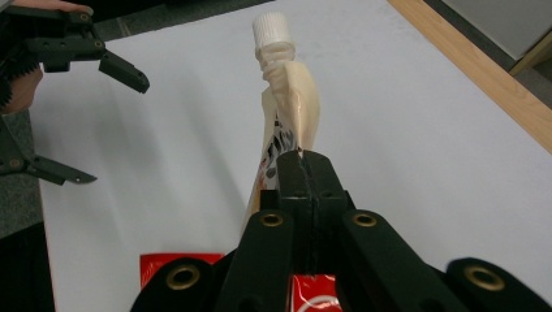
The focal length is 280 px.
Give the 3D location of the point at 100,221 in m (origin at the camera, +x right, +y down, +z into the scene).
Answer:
(-0.158, 0.060, 0.255)

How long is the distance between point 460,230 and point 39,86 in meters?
0.478

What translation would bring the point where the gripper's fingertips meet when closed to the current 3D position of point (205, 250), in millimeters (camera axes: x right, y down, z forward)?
(-70, 77, 135)

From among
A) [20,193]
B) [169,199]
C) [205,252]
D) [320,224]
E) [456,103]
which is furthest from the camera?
[20,193]

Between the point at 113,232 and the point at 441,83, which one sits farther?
the point at 441,83

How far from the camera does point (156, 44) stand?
368mm

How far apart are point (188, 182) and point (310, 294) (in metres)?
0.151

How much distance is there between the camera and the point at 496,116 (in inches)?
13.20

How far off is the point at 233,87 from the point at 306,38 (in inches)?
5.15

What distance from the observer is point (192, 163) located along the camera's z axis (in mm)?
288

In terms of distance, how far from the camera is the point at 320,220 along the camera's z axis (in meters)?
0.077

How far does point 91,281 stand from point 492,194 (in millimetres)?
383

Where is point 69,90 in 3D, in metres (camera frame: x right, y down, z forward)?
(-0.238, -0.076, 0.325)

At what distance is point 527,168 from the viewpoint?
30.3cm

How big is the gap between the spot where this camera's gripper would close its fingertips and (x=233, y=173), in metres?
0.180

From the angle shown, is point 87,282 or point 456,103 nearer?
point 87,282

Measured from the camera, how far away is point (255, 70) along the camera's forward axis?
1.160 feet

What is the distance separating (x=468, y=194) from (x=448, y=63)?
19.1cm

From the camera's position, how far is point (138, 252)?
0.799 feet

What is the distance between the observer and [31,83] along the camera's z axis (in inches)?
8.75

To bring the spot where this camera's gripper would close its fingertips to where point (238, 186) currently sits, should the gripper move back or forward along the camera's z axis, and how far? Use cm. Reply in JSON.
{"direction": "forward", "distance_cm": 16.6}

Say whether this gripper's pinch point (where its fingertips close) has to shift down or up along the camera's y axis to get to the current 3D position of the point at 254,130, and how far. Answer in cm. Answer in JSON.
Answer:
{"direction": "up", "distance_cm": 3.4}

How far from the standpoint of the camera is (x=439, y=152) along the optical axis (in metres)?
0.307

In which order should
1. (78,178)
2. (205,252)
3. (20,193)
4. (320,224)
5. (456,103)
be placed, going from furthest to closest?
(20,193) → (456,103) → (205,252) → (78,178) → (320,224)

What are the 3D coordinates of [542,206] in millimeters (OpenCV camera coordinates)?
(268, 51, 282)

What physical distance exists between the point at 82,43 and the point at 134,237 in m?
0.165

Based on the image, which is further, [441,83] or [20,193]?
[20,193]
